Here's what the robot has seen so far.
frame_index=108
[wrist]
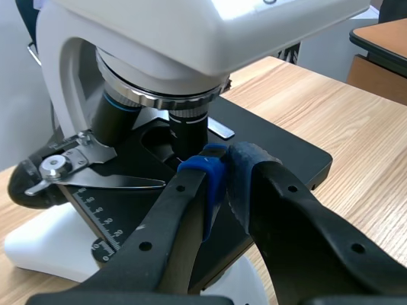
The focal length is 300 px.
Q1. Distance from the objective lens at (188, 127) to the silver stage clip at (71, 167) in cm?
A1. 7.9

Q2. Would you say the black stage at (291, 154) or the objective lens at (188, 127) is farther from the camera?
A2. black stage

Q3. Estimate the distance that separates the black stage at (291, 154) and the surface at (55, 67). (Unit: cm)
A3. 16.1

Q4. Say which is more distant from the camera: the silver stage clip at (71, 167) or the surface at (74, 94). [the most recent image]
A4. surface at (74, 94)

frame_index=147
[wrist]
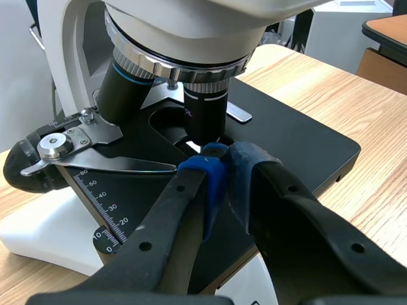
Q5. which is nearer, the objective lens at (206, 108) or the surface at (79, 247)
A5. objective lens at (206, 108)

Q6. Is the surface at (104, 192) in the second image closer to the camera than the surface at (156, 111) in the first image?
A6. Yes.

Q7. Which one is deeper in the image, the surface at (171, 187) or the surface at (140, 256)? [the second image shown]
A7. surface at (171, 187)

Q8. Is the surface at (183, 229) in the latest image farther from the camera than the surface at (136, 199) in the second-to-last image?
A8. No.

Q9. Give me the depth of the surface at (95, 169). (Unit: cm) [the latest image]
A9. 15.5

